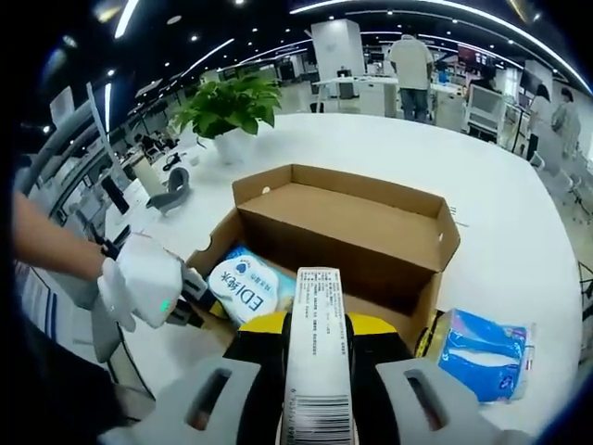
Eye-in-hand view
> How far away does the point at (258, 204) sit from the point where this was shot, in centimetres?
29.6 cm
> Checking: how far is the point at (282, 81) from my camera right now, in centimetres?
468.2 cm
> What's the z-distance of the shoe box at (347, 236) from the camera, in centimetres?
21.9 cm
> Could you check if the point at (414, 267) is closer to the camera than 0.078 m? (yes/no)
no
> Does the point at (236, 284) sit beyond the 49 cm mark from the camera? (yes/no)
no
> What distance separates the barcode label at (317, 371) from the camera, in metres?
0.067 m
